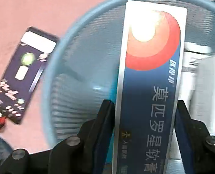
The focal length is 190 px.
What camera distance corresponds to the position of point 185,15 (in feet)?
0.311

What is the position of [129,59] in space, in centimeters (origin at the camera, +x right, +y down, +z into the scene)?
(1.2, -1.5, 10.3)

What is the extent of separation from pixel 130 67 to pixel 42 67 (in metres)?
0.212

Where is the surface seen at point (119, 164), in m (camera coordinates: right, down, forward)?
(0.006, 0.049, 0.113)

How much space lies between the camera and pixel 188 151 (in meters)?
0.074

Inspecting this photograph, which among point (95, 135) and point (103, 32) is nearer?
point (95, 135)

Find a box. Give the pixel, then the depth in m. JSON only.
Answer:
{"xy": [150, 99], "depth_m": 0.104}

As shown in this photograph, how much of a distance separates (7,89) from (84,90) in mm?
142

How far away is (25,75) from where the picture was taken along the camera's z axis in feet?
0.928

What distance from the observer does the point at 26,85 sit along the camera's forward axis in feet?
0.915

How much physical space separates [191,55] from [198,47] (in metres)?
0.016

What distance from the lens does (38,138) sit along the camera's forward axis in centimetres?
27.0

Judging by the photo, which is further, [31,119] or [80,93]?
[31,119]

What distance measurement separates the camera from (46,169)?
7.6 centimetres

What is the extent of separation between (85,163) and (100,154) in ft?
0.038

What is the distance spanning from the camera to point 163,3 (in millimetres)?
205

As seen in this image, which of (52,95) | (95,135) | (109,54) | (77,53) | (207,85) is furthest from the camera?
(109,54)

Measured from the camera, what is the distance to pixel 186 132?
0.082 metres
